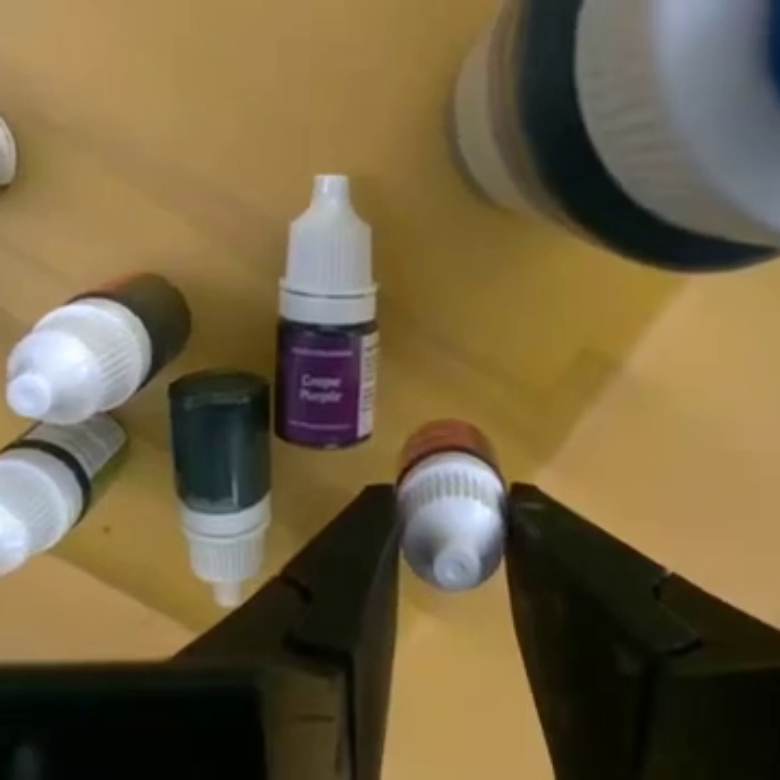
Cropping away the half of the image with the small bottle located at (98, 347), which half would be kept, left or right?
Right

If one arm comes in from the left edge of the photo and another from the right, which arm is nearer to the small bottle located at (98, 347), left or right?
Left

